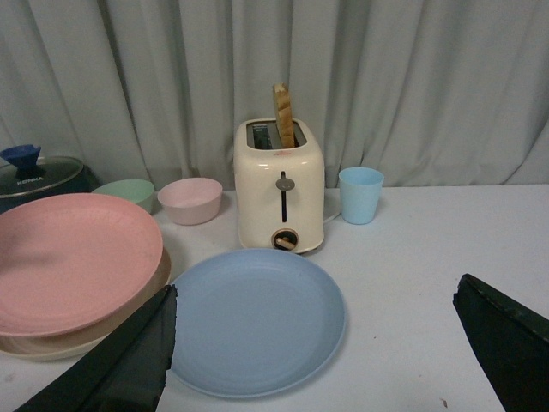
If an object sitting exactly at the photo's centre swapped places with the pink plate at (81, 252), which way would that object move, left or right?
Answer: left
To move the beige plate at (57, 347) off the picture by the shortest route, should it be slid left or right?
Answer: left
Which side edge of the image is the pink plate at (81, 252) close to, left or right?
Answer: left
